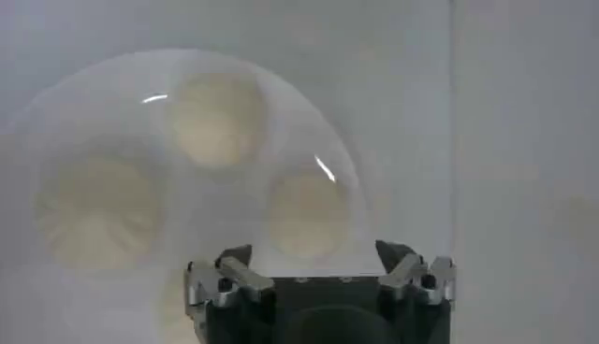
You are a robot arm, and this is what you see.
The distance between the camera and the glossy plate at column 55, row 112 comes out to 21.9 centimetres.
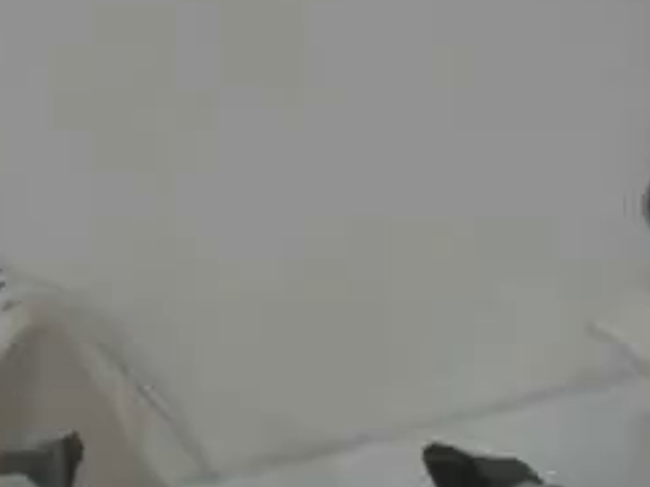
The distance between the camera and point column 408, row 70 comes out to 69.7 centimetres.
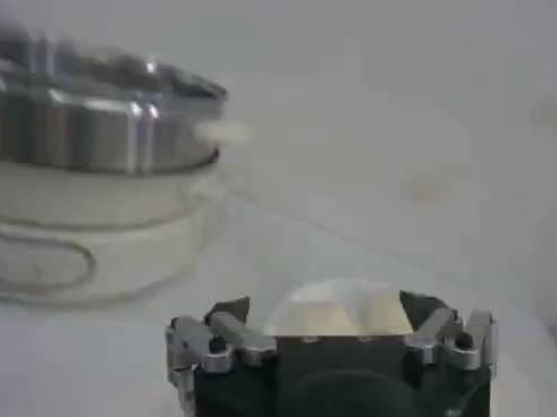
The distance between the camera and point column 498, row 59 comes out to 51.2 centimetres.
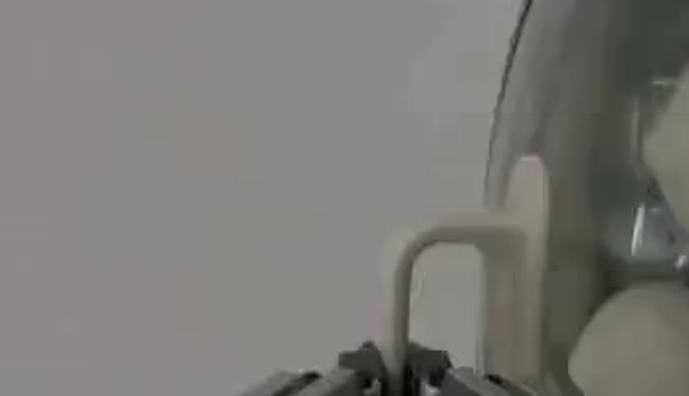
The distance between the camera and point column 341, row 163 comes out to 50.5 centimetres.
